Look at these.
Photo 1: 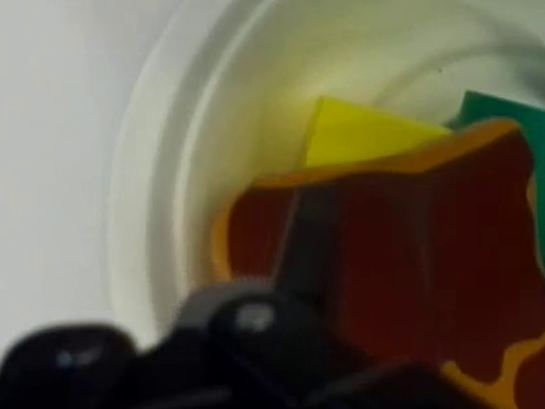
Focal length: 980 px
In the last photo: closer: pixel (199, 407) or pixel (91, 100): Pixel (199, 407).
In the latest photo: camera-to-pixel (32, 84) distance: 245 millimetres.
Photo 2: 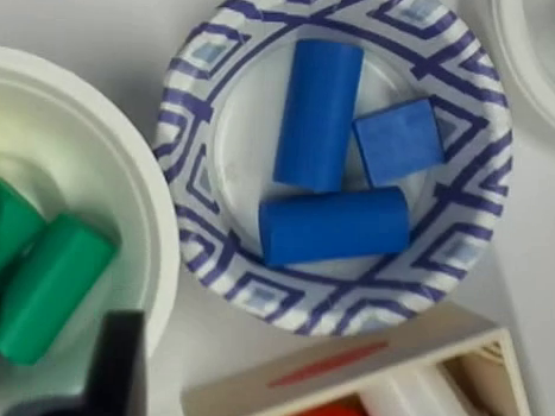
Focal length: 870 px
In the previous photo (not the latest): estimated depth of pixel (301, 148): 213 millimetres.
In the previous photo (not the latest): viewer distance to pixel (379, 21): 216 millimetres.
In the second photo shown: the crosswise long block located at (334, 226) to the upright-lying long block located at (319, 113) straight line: 49 millimetres.
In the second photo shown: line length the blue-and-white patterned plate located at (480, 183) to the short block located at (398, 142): 40 millimetres.
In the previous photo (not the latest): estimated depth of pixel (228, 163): 196 millimetres.
